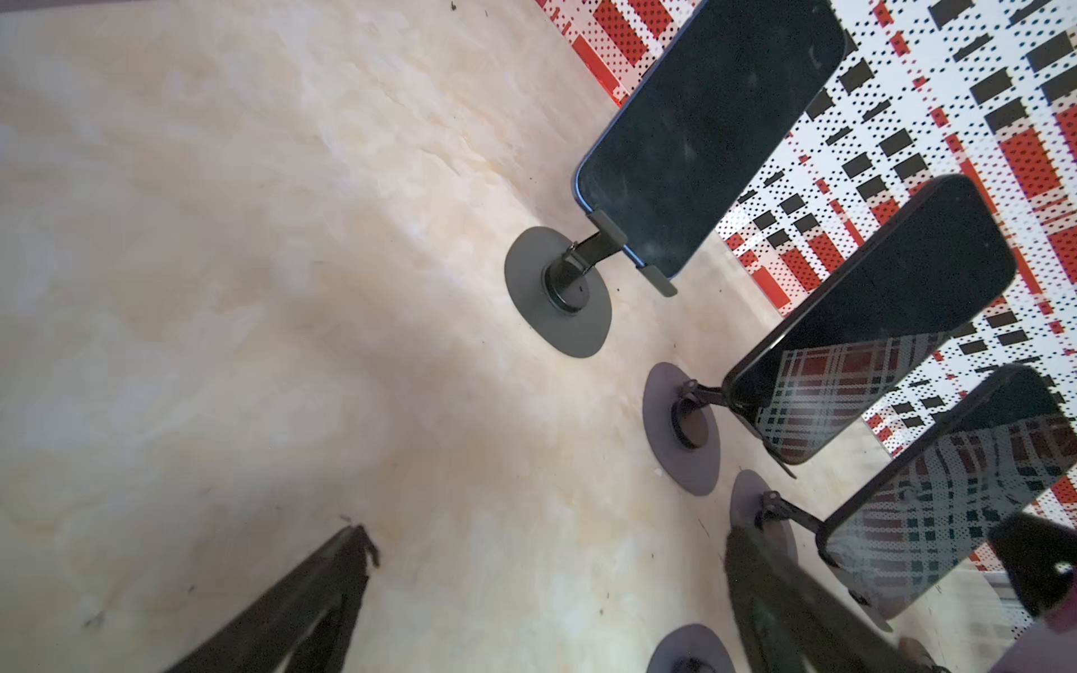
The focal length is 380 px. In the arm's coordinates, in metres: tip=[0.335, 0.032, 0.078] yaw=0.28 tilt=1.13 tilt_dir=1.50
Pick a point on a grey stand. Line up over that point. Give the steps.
Grey stand: at (690, 464)
Going straight down, the gripper lands at: (432, 562)
Offset right in the image ~ 0.172 m
Offset up in the image ~ 0.057 m
Image right, in the arm's axes = (cos(yaw), sin(yaw)) = (cos(0.28), sin(0.28)) = (0.961, 0.276)
Image up, in the arm's axes = (-sin(yaw), cos(yaw)) = (-0.276, 0.961)
Move = offset right * image right + offset up * image up = 0.172 * (0.961, 0.276) + 0.057 * (-0.276, 0.961) = (0.150, 0.102) m
New position = tip + move = (0.335, 0.032) + (0.150, 0.102) = (0.485, 0.134) m
Length of the move = sqrt(0.150**2 + 0.102**2) = 0.181 m
Already lined up (within 0.02 m)? 0.181 >= 0.02, so no
